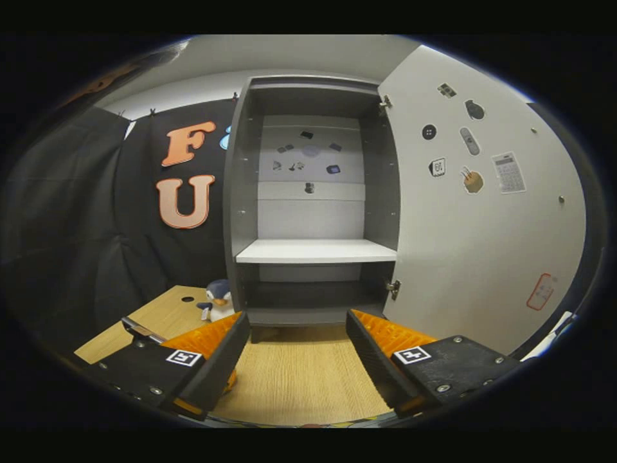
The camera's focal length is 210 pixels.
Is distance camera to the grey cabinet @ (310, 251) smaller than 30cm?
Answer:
Nope
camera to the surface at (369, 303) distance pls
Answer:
58cm
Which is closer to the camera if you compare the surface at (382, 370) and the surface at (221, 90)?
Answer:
The surface at (382, 370)
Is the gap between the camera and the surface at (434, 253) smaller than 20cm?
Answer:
Nope
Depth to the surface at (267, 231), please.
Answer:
71cm
